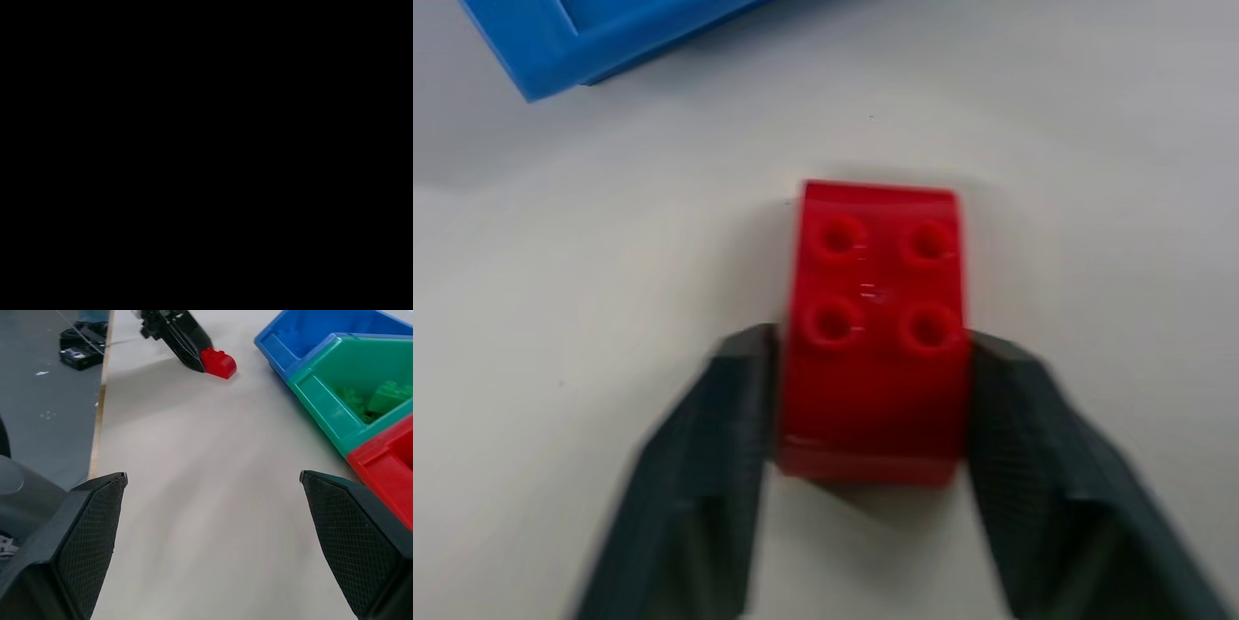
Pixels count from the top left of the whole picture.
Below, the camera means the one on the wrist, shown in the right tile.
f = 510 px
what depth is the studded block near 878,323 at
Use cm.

8.7 centimeters

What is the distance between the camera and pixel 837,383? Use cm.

8.7 centimeters

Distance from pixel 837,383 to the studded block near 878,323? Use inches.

0.5 inches

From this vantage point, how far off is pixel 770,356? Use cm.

9.2 centimeters

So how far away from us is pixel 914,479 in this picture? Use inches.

3.5 inches

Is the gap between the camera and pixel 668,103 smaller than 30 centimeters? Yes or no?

Yes

